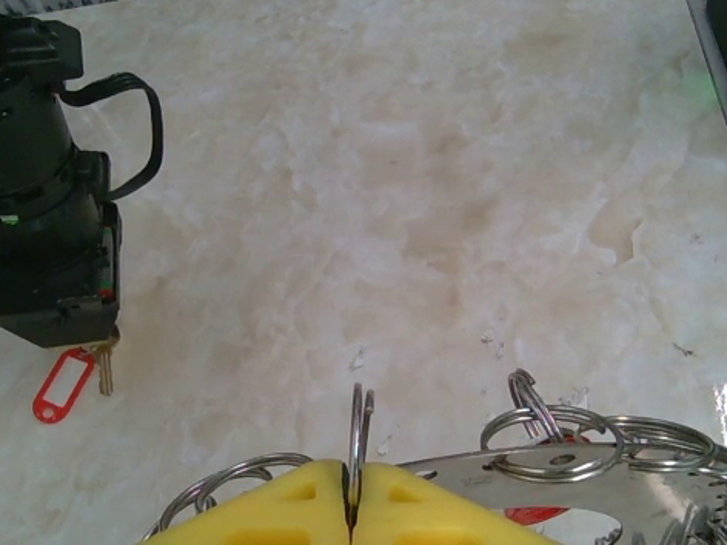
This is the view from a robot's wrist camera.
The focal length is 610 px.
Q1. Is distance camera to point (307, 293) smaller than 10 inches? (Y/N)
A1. N

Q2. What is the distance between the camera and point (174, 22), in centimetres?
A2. Roughly 60.4 centimetres from the viewpoint.

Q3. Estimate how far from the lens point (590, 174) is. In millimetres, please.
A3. Estimated at 377 millimetres.

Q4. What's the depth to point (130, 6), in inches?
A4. Looks like 25.5 inches.

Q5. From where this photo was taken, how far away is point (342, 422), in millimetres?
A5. That's 317 millimetres.

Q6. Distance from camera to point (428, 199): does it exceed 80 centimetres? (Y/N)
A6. N

